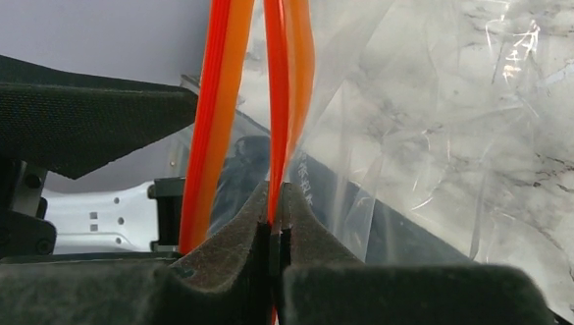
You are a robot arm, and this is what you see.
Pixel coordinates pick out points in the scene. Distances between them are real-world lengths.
Input: need distance the spot at (x=414, y=221) to the spot at (x=502, y=228)
Output: approx. 2.8 inches
Input: whether the spot at (x=502, y=228) is farther from the viewer than the spot at (x=414, y=221)
Output: nope
Input: Please tell me the depth of the spot at (x=77, y=1) as seen from the camera.
Output: approx. 19.5 inches
